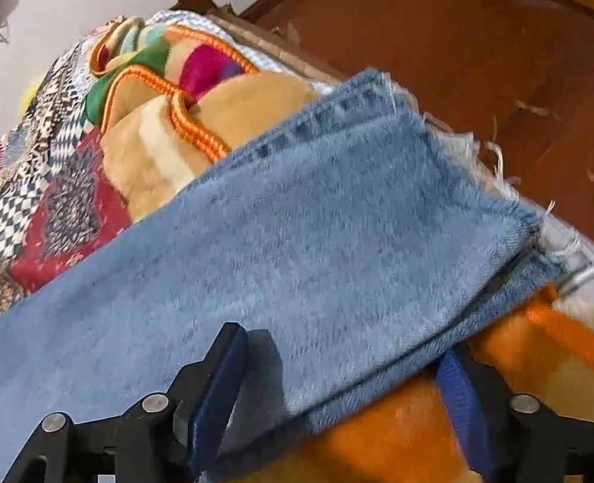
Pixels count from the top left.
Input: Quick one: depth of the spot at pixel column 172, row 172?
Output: 0.220 m
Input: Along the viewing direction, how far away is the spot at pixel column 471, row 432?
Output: 0.072 m
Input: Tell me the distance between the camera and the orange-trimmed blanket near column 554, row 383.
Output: 0.096 m
